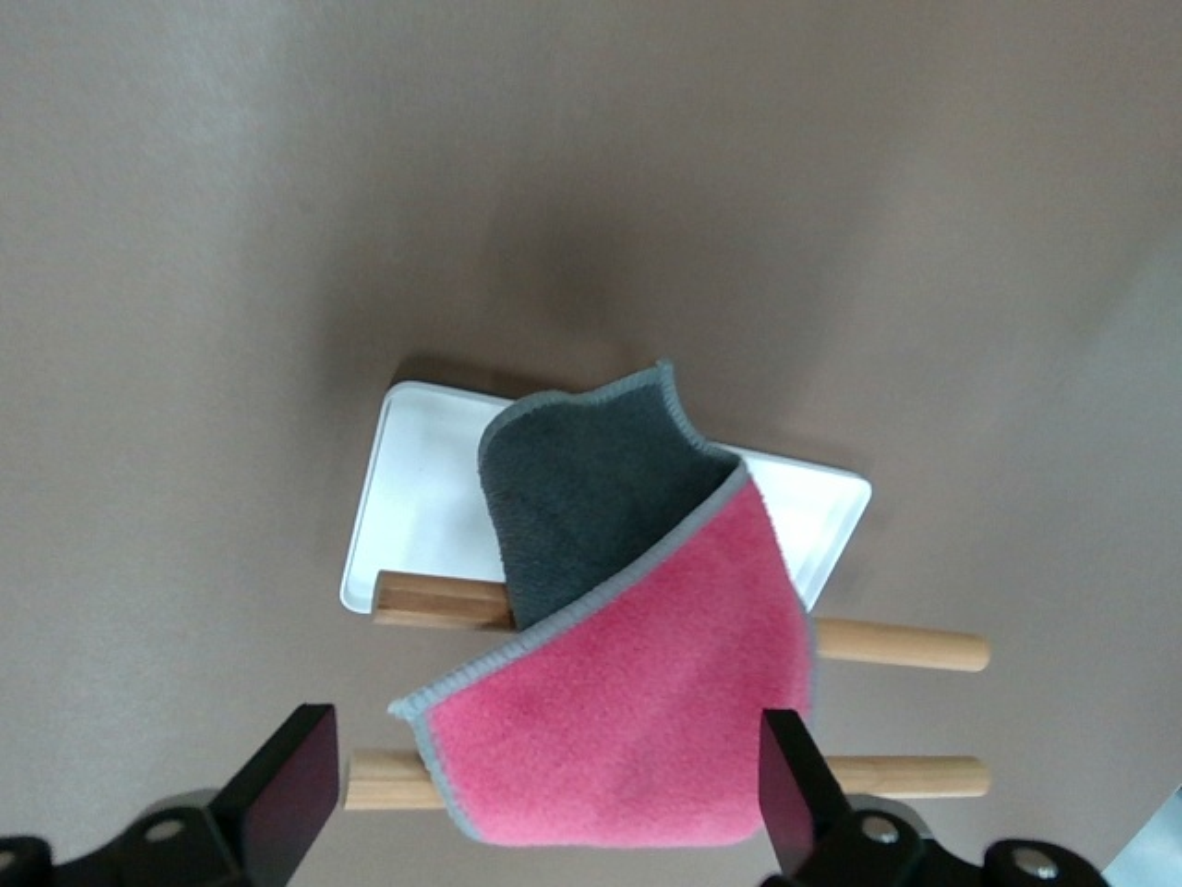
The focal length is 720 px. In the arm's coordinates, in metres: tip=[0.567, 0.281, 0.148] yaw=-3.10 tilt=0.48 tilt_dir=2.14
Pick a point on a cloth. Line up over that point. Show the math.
Cloth: at (628, 712)
Going straight down, the gripper lands at: (515, 586)
Offset right in the picture ≈ 0.025 m
Offset up in the picture ≈ -0.030 m
Picture right, in the arm's axes = (cos(yaw), sin(yaw)) = (cos(-3.10), sin(-3.10)) = (-0.999, -0.042)
Picture up, in the arm's axes = (-sin(yaw), cos(yaw)) = (0.042, -0.999)
Move = offset right · picture right + offset up · picture up = 0.025 · (-0.999, -0.042) + (-0.030) · (0.042, -0.999) = (-0.026, 0.029) m
Target = tip + move = (0.567, 0.281) + (-0.026, 0.029) = (0.541, 0.310) m
Length of the move = √((-0.026)² + 0.029²) = 0.039 m
Lined up to begin with (within 0.02 m)? 0.039 ≥ 0.02, so no
